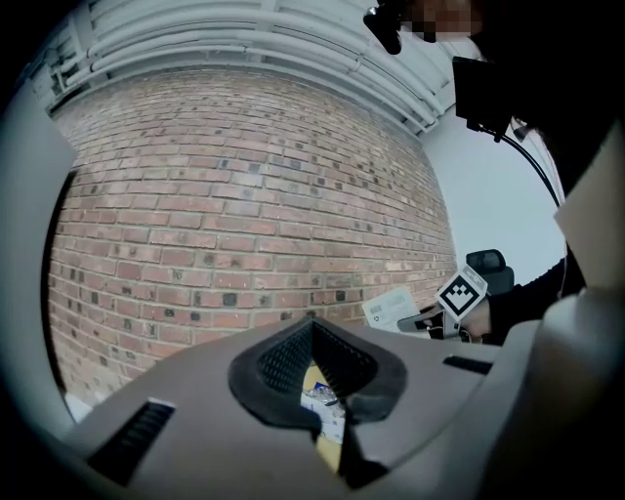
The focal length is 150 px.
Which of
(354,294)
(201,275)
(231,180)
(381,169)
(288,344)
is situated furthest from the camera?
(381,169)

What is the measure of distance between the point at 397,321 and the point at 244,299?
1.377 ft

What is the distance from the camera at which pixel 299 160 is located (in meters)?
0.585

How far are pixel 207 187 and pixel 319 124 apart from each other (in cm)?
69.0

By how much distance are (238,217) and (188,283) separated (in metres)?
0.259

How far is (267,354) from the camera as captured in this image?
2.39 inches

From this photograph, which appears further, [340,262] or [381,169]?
[381,169]

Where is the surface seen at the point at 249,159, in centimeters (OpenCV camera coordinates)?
(-23.7, -34.2, 50.3)

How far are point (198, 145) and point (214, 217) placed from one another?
13.24 inches

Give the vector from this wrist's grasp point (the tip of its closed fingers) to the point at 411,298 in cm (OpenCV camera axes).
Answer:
(22.2, 6.3, 17.5)

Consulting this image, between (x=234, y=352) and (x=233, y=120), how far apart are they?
33.07 inches

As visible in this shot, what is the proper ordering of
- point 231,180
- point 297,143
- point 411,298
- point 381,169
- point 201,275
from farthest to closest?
point 381,169, point 297,143, point 231,180, point 201,275, point 411,298

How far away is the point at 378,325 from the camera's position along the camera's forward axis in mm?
326

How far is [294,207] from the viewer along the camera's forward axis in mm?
533

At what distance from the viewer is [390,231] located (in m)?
0.701

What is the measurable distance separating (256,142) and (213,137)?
187 mm

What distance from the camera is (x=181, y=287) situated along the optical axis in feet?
1.140

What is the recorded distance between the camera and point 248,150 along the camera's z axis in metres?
0.508

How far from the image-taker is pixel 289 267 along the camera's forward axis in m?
0.483

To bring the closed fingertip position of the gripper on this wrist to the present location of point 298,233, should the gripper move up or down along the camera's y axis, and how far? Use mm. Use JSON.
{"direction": "up", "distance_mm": 100}

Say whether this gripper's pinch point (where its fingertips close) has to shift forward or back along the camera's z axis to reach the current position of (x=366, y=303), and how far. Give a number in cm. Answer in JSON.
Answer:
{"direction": "forward", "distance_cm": 25.0}

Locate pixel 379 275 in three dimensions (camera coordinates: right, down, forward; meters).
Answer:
(0.310, 0.130, 0.618)

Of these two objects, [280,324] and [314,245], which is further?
[314,245]

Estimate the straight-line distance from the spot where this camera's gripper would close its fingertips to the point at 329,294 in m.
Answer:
0.426

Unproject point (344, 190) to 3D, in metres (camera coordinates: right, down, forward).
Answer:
(0.156, -0.257, 0.640)

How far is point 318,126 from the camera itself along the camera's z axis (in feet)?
2.244

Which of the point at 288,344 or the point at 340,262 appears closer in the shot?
the point at 288,344
